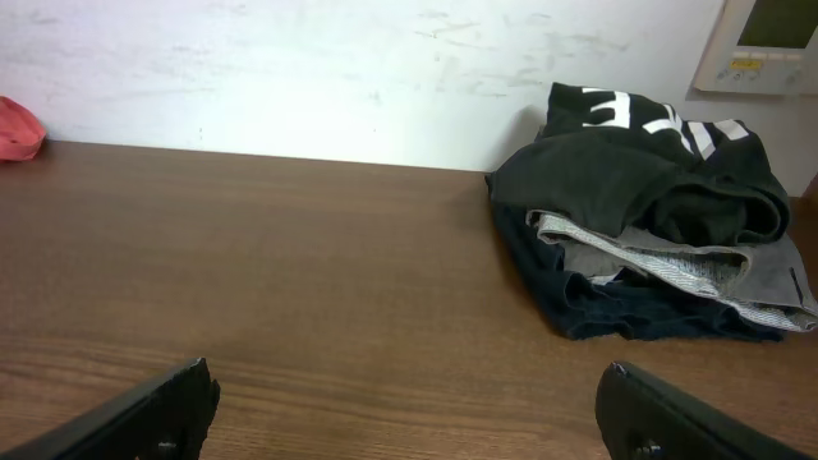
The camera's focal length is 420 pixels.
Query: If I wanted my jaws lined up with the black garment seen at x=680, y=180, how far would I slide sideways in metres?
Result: 0.227 metres to the right.
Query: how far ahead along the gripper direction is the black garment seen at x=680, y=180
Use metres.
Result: Roughly 0.258 metres.
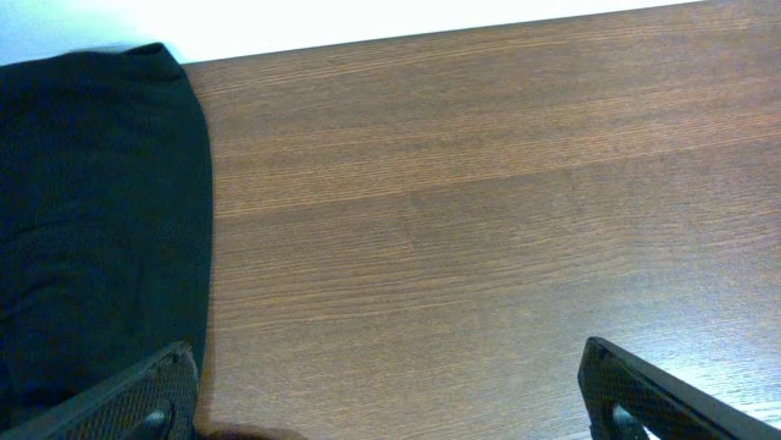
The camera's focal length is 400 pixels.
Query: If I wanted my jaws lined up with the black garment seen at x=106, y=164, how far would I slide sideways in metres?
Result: 0.251 metres to the left.
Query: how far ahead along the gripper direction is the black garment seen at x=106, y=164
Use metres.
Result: Roughly 0.260 metres.
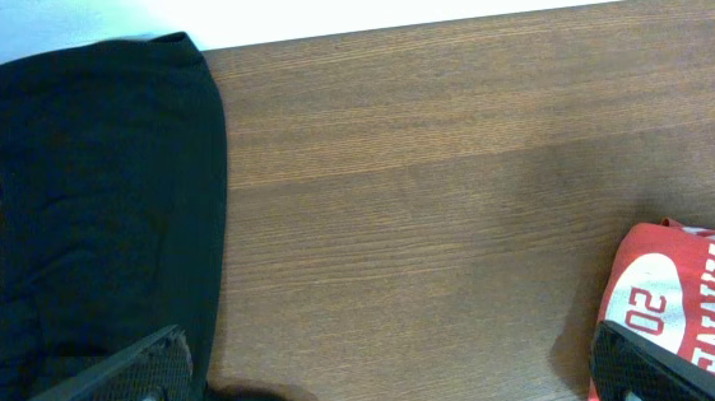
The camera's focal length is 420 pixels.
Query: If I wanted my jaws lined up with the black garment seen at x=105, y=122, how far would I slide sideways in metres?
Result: 0.279 metres to the left.
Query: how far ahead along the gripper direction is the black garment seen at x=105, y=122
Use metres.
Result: Roughly 0.317 metres.
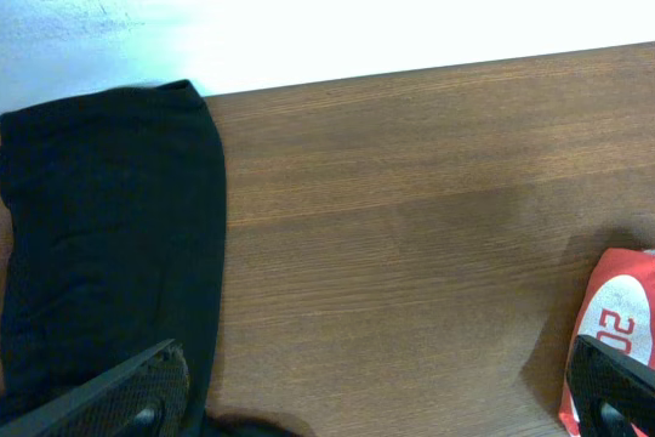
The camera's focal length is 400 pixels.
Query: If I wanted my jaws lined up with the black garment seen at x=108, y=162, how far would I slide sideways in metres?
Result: 0.282 metres to the left.
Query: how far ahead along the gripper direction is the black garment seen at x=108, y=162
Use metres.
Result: Roughly 0.317 metres.
